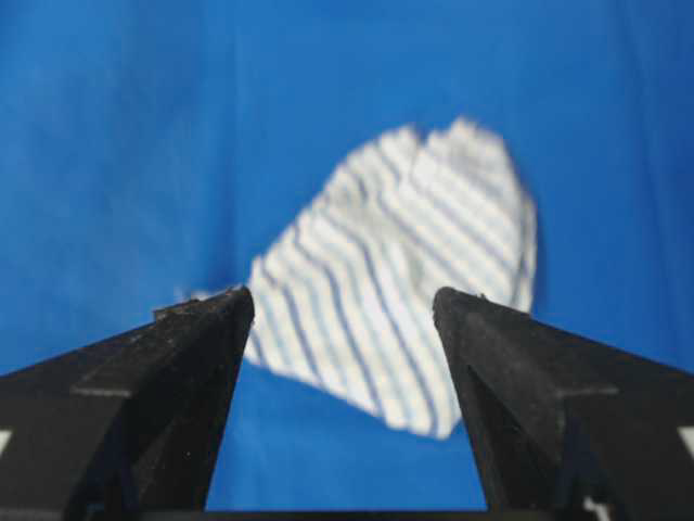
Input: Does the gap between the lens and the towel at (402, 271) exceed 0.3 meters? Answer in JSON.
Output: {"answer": true}
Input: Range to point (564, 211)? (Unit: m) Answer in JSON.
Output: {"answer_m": 0.452}
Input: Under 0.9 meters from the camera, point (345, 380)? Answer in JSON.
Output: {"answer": true}
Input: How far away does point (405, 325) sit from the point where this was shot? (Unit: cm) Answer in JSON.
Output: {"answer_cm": 41.4}
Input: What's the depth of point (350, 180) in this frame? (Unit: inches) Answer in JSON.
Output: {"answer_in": 17.8}
